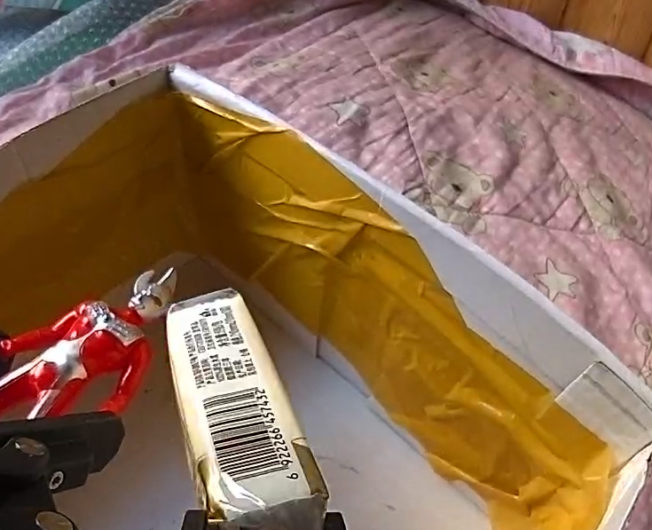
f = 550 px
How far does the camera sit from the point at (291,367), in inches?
Depth: 10.1 inches.
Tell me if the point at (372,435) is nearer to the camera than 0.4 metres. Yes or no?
Yes
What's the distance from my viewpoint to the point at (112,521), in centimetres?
The camera is 19.8 centimetres from the point at (112,521).
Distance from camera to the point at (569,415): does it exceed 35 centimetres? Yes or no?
No
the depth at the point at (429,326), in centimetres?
Roughly 18.5 centimetres from the viewpoint.
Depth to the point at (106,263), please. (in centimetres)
That's 24.6 centimetres.
